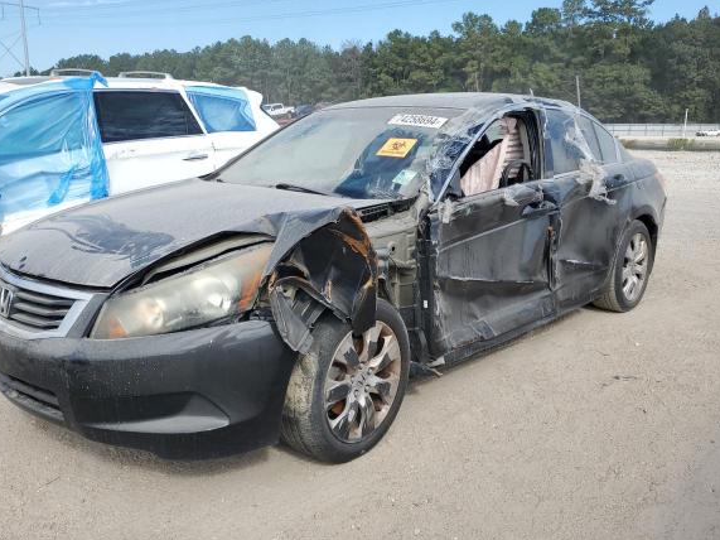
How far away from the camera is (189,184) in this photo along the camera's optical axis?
14.1 feet

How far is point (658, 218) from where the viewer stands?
5.79 meters

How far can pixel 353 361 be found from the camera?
3.19 meters

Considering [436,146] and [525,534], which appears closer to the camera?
[525,534]

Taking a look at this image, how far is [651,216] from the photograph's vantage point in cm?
566

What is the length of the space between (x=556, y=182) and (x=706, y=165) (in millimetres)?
14614

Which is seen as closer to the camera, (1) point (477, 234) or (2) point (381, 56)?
(1) point (477, 234)

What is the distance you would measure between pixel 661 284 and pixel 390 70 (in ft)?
232

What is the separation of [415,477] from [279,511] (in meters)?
0.64

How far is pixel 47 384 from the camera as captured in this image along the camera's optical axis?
280 cm

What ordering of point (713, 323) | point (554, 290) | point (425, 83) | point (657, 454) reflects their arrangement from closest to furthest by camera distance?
point (657, 454)
point (554, 290)
point (713, 323)
point (425, 83)

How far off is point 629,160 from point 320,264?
357 centimetres

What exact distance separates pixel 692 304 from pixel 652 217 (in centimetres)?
86

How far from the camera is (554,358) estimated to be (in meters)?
4.70

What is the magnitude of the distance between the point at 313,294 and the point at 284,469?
89 centimetres

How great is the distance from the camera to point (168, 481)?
125 inches

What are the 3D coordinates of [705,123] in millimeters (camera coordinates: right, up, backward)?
(33416, 14205, -70093)

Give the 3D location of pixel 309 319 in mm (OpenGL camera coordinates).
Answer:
(-207, -204, -2944)

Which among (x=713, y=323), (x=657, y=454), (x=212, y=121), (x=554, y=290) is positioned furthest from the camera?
(x=212, y=121)

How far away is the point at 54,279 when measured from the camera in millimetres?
2954

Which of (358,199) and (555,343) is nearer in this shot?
(358,199)

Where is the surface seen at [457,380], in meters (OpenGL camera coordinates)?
(0.58, -0.66, -4.31)

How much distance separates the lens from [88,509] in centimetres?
294
